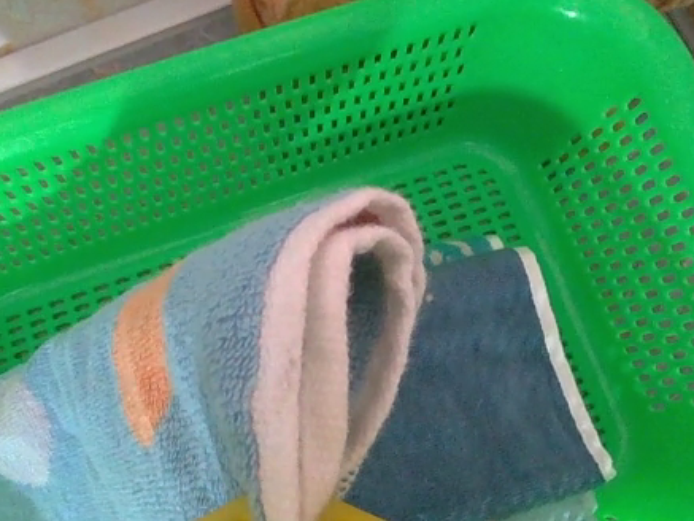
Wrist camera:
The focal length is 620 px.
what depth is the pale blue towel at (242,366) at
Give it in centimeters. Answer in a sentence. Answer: Along the camera's viewing axis, the pale blue towel at (242,366) is 7.9 centimeters out.
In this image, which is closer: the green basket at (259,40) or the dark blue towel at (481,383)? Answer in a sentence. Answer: Measured from the camera, the closer of the green basket at (259,40) and the dark blue towel at (481,383) is the green basket.
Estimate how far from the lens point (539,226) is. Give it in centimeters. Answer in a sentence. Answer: From the lens, point (539,226) is about 32.6 centimeters away.
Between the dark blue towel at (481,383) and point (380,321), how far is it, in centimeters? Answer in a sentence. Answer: The straight-line distance between point (380,321) and the dark blue towel at (481,383) is 18.9 centimeters.
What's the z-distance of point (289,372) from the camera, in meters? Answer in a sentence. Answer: From the viewpoint of this photo, point (289,372) is 0.077 meters away.
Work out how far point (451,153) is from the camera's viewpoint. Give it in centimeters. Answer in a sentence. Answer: Looking through the camera, point (451,153) is about 33.6 centimeters away.
